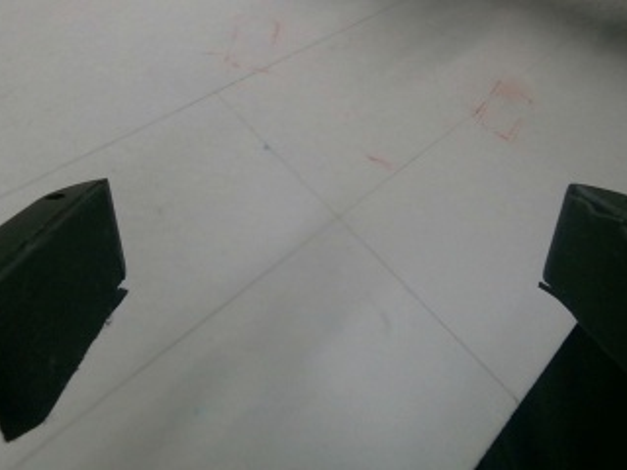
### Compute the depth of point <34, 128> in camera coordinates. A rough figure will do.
7 inches

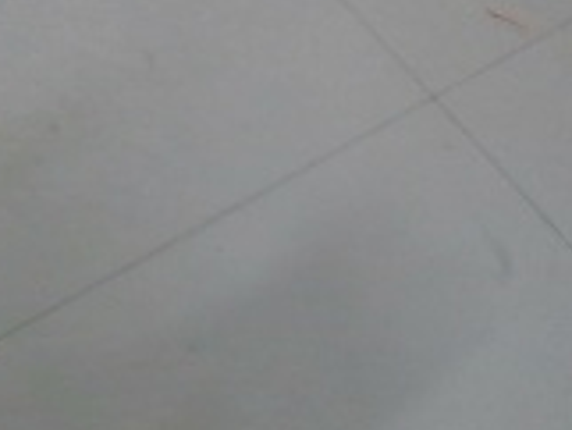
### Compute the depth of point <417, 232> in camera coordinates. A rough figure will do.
8 inches

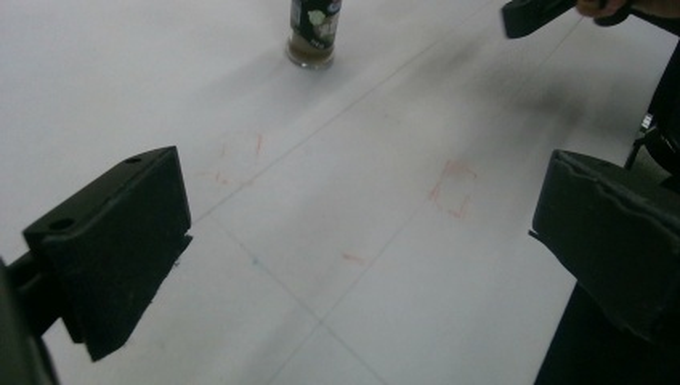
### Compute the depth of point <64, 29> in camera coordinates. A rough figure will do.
10 inches

